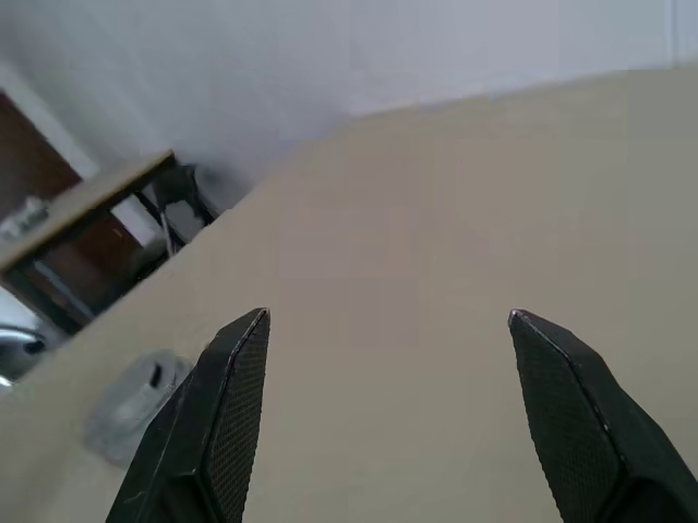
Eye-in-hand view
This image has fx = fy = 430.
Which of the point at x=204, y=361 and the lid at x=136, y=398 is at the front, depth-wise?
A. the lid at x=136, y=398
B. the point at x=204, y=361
B
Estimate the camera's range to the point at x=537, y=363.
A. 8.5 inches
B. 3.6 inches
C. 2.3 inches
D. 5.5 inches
B
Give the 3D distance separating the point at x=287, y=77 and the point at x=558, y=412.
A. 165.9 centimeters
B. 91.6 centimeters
B
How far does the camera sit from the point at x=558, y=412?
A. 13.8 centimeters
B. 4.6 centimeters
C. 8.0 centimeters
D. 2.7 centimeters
C
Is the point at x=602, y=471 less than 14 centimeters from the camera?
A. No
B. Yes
B
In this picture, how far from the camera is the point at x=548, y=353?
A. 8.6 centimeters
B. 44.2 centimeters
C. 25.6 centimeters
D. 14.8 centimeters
A
